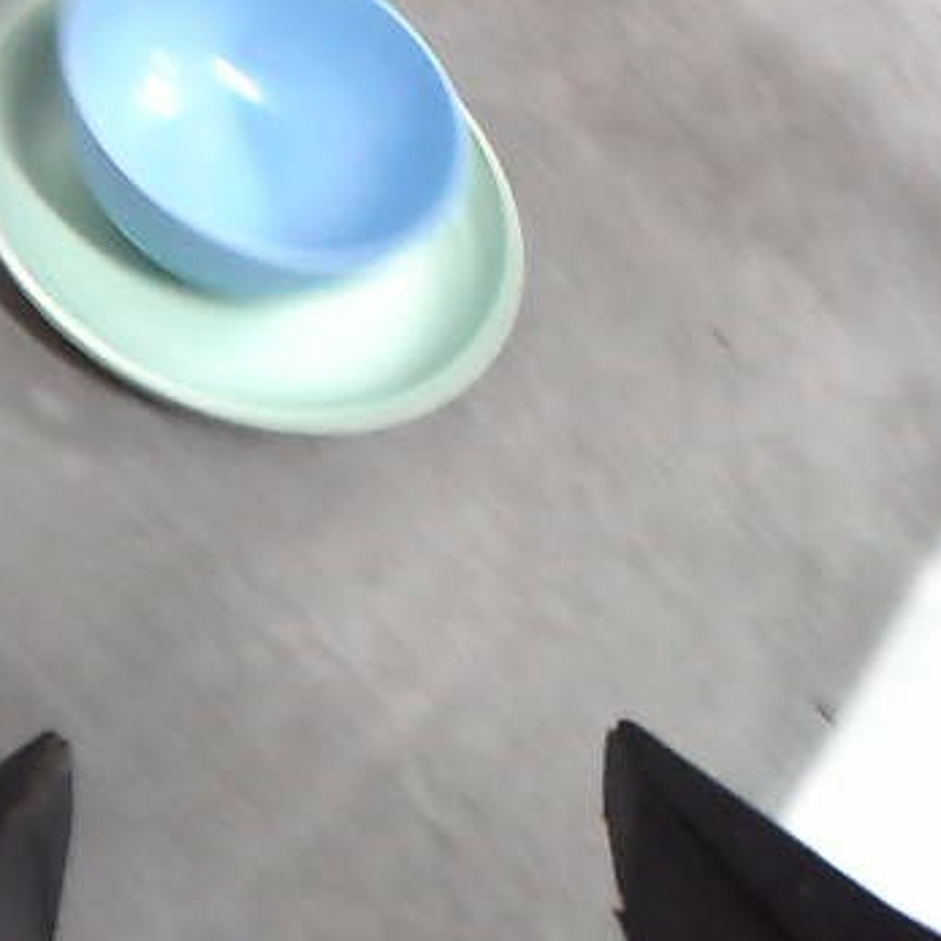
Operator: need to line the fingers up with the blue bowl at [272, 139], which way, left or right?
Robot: Left, that's it.
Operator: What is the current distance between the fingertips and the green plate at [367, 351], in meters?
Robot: Estimated at 0.315 m.
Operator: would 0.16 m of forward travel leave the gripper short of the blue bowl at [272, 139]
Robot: yes
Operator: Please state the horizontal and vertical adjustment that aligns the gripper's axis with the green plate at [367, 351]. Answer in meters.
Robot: Go 0.008 m to the right and 0.041 m down.
